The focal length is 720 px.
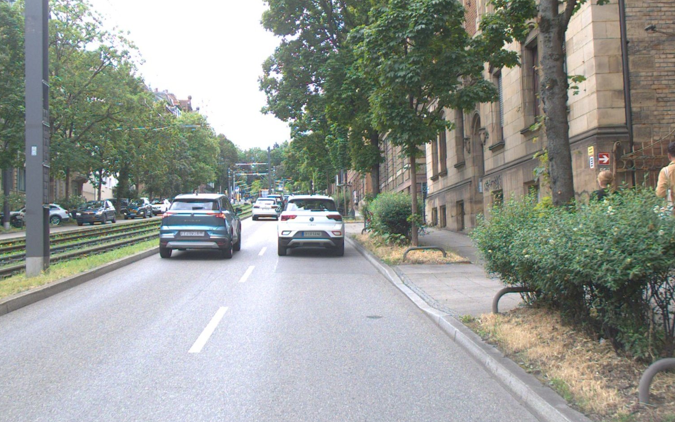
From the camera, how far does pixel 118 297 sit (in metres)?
11.2

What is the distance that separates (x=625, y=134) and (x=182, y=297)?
8.23m

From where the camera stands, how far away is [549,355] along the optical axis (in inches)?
242

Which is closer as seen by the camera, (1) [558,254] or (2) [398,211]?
(1) [558,254]

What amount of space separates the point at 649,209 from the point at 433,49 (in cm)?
1130

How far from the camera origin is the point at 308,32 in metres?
23.4

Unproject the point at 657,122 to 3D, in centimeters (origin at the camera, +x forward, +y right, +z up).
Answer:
(1325, 582, 152)

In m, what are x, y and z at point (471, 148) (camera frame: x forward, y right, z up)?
(22.96, 4.24, 1.89)

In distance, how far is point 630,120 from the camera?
43.4 ft

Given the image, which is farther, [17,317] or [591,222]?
[17,317]

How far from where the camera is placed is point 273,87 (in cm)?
2473

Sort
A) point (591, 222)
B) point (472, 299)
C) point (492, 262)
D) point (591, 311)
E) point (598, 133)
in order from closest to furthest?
point (591, 222) → point (591, 311) → point (492, 262) → point (472, 299) → point (598, 133)

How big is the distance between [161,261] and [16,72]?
2732 centimetres

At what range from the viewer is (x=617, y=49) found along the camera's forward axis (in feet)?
41.5

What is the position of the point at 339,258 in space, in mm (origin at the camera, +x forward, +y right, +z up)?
(18672, 50, -1173)

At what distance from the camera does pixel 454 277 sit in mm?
13179

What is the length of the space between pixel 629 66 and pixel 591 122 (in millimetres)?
1155

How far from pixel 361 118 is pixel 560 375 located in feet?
54.3

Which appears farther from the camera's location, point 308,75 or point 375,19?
point 308,75

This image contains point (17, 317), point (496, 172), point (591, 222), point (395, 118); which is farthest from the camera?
point (496, 172)

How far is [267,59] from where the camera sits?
24.3 metres

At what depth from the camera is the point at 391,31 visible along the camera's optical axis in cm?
1506

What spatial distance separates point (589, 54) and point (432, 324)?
713 cm
